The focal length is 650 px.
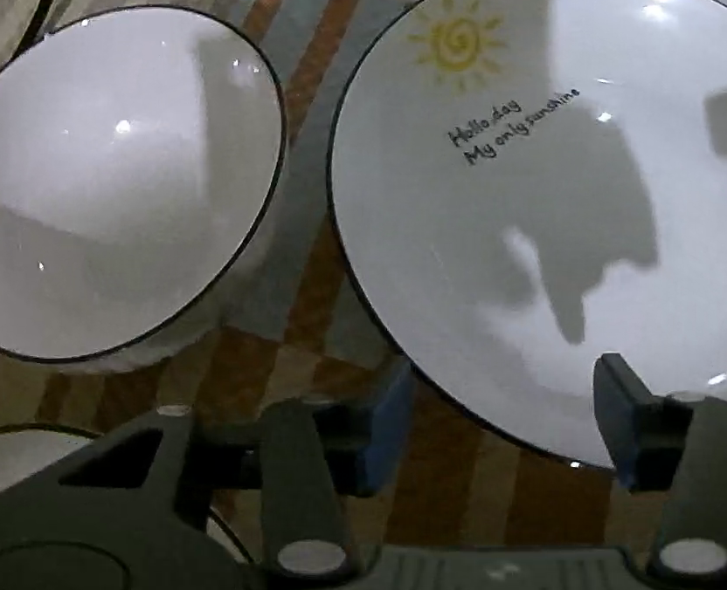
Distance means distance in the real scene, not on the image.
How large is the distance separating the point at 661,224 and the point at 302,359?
0.135 metres

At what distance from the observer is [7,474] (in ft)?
0.468

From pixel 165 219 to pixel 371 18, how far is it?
0.397ft

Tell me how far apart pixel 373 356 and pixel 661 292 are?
101 mm

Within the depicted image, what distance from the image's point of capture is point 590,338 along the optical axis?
0.204 metres

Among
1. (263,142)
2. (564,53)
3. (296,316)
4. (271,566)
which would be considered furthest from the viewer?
(564,53)

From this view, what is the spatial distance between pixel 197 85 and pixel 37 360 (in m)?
0.099

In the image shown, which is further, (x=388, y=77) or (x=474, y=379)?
(x=388, y=77)

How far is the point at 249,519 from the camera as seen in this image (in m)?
0.184

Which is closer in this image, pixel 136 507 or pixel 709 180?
pixel 136 507

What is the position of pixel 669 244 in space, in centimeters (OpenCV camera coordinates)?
(10.9, -1.7, 21.5)

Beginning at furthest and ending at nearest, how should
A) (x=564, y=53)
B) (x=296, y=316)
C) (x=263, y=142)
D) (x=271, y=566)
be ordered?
(x=564, y=53) → (x=296, y=316) → (x=263, y=142) → (x=271, y=566)

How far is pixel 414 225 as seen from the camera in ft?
0.722

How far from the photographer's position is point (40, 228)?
8.26 inches

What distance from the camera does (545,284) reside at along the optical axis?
21.2 centimetres

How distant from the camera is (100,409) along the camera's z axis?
203 millimetres

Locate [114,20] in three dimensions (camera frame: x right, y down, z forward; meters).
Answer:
(-0.087, -0.087, 0.192)

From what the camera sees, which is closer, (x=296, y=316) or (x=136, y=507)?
(x=136, y=507)

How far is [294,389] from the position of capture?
0.665 ft

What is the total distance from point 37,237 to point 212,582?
18.4 centimetres

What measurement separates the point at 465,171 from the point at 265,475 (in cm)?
16.8

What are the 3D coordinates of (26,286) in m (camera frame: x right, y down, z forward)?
(-0.109, 0.000, 0.190)

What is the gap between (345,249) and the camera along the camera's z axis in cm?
18.2
